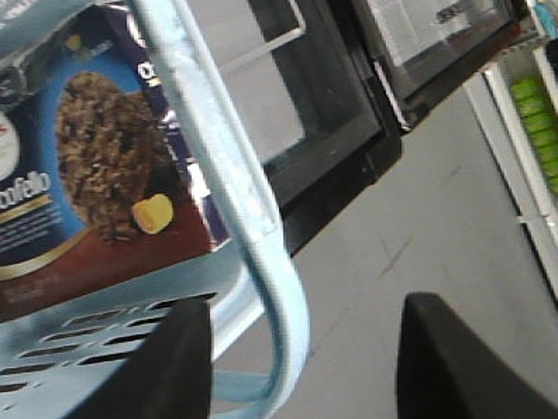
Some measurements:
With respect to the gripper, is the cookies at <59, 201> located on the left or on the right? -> left
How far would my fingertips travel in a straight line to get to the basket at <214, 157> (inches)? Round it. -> approx. 3 inches
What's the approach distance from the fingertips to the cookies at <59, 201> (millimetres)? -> approx. 210 millimetres
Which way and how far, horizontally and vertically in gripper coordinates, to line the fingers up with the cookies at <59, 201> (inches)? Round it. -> 5 inches to the left / 3 inches down
